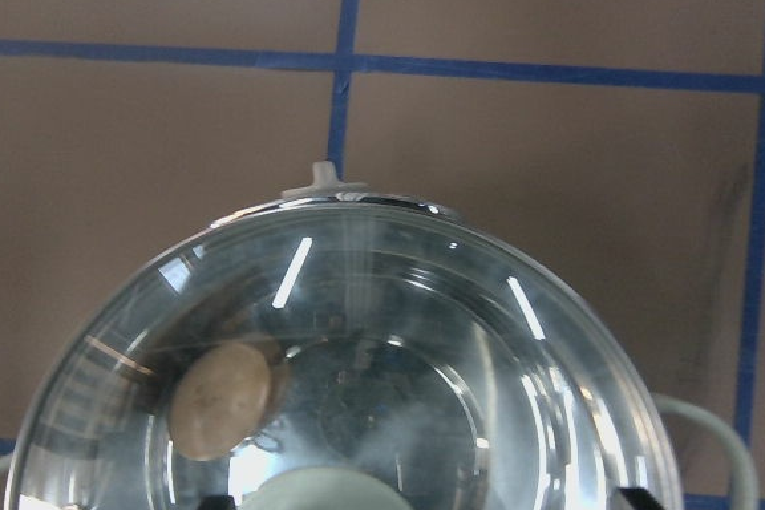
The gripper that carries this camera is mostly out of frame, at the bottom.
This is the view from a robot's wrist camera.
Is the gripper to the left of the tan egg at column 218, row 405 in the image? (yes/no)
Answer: no
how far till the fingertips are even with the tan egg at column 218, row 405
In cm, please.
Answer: 11.4 centimetres
